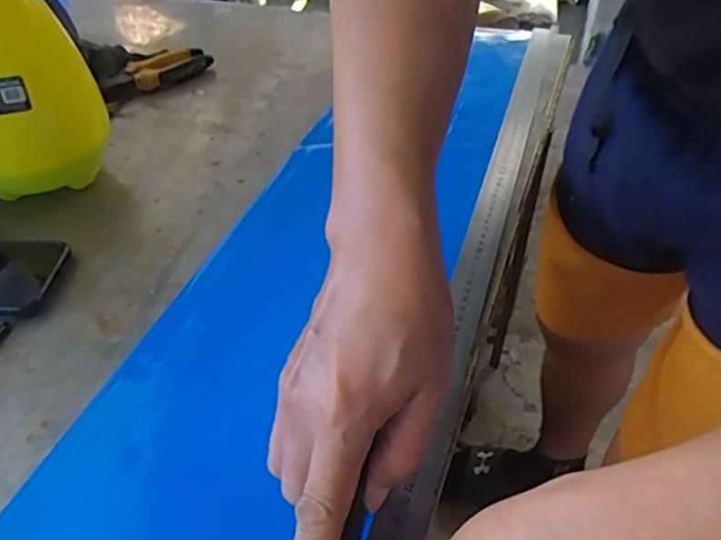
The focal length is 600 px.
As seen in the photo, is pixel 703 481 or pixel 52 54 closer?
pixel 703 481

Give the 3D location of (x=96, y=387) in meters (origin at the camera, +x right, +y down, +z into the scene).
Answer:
(-0.174, 0.077, 0.387)

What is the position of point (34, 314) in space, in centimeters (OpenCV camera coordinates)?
(-24.2, 3.3, 43.7)

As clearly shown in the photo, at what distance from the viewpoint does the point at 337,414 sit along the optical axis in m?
0.255

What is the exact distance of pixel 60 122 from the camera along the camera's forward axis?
0.514 metres

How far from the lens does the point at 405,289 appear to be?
0.909 ft

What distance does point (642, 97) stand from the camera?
467 millimetres

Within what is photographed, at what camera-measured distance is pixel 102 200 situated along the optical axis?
1.830ft

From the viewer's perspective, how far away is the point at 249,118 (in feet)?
2.229

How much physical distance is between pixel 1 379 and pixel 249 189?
26.3 centimetres

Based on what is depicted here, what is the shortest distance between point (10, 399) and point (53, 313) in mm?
78

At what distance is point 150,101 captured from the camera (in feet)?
2.331

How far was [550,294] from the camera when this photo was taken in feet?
2.173

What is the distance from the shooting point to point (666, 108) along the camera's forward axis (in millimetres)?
454

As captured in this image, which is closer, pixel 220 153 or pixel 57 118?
pixel 57 118

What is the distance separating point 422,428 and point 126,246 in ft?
1.086

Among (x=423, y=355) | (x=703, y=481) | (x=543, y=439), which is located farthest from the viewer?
(x=543, y=439)

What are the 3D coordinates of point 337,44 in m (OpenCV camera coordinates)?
(-0.014, -0.129, 0.354)

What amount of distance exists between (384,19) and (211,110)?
0.411m

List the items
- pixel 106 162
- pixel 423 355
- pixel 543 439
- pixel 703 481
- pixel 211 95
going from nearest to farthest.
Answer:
pixel 703 481, pixel 423 355, pixel 106 162, pixel 211 95, pixel 543 439

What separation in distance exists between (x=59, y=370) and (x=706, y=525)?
0.383 metres

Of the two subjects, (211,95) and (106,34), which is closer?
(211,95)

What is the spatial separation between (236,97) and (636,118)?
1.440 feet
